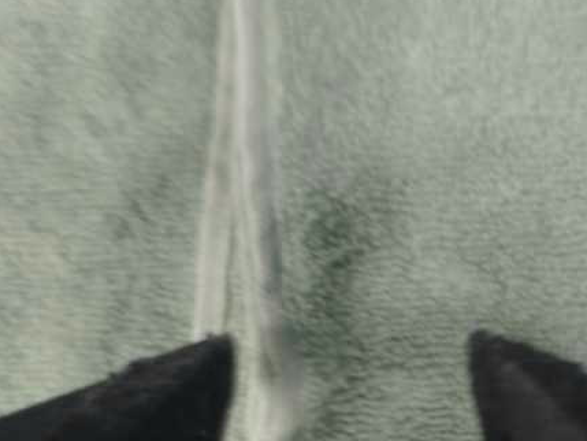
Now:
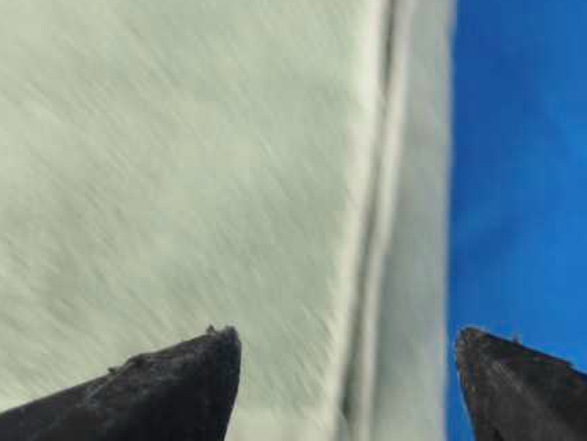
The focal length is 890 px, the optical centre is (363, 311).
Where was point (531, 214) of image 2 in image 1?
out of view
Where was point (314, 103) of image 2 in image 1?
out of view
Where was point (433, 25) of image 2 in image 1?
out of view
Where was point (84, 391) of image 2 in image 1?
on the gripper
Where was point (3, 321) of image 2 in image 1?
out of view
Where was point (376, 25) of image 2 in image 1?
out of view
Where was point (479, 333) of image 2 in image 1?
on the gripper
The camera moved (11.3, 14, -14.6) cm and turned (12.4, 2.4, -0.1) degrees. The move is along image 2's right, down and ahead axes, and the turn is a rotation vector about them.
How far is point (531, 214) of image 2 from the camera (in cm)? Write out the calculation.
In image 1: out of view, so can't triangulate
Depth by eye ≈ 35.5 cm
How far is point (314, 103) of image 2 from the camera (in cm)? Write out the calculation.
In image 1: out of view, so can't triangulate
Depth by eye ≈ 30.7 cm
